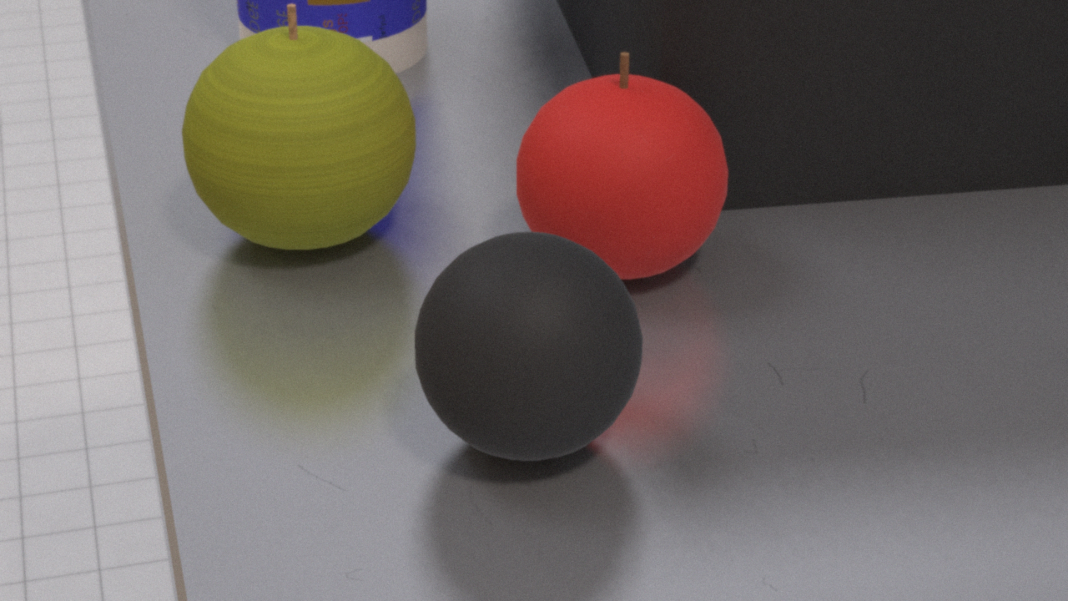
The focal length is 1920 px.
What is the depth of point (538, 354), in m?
0.450
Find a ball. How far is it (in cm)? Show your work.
Location: (528, 346)
Endpoints: (528, 232), (528, 460)
Size in the image = 460 - 232 = 228 px
Physical size ~ 5.5 cm
Distance = focal length * physical size / size in the image = 1920 * 5.5 / 228 = 46.3 cm
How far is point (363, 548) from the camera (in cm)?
45.4
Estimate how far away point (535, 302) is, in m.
0.452
